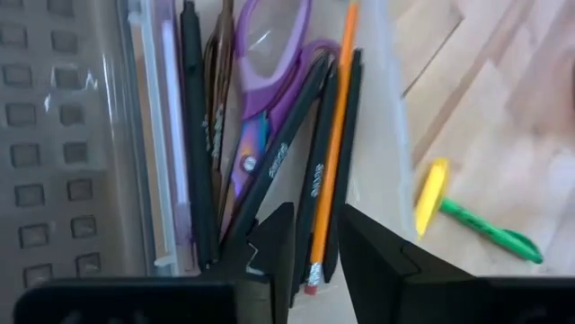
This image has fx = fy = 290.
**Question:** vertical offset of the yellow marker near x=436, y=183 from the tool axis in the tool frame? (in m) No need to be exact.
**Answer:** 0.03 down

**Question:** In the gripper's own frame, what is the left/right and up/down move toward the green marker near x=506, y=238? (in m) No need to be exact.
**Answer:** 0.17 right / 0.09 down

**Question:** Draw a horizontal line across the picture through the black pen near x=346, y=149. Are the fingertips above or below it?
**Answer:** below

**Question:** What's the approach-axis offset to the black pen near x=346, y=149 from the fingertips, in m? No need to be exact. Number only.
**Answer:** 0.08

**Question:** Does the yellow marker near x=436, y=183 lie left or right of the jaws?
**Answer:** right

